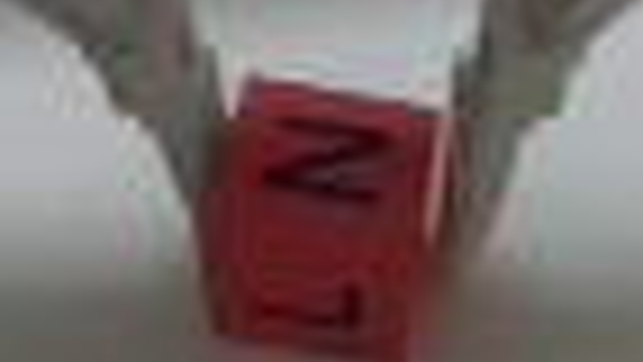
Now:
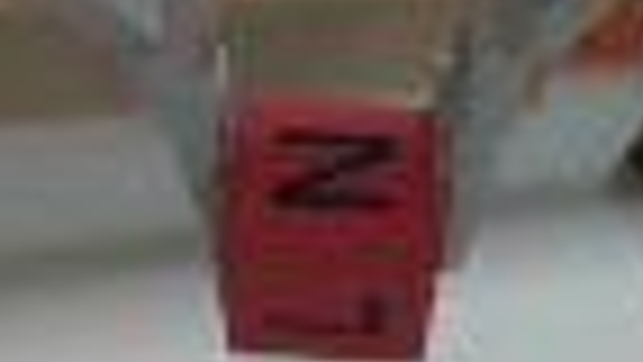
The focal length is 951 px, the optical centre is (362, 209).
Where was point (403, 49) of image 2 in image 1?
out of view
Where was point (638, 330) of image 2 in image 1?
out of view
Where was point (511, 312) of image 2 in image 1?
out of view
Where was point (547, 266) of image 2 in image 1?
out of view
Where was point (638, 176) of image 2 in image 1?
out of view
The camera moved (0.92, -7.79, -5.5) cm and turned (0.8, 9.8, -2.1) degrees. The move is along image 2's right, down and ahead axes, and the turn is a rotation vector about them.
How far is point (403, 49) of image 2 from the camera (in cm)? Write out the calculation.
Same point in image 1: out of view, so can't triangulate
Estimated depth ≈ 24.4 cm
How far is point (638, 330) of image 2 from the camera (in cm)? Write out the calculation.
Same point in image 1: out of view, so can't triangulate
Estimated depth ≈ 31.2 cm
